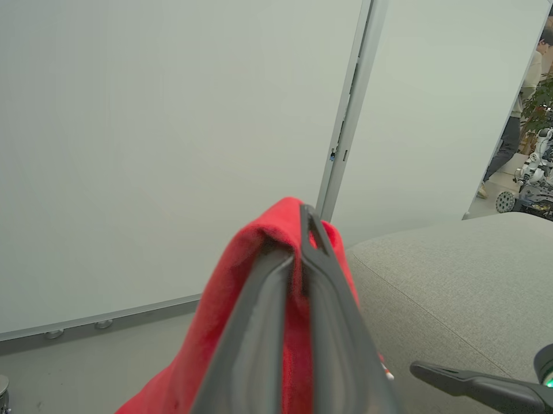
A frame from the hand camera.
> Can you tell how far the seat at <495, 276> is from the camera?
0.528 meters
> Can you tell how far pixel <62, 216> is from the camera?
0.532 meters
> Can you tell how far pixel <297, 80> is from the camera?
0.653 meters
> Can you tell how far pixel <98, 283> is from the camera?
0.620 meters
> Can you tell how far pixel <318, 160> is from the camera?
0.788 meters
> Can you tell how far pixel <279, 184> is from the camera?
0.753 meters
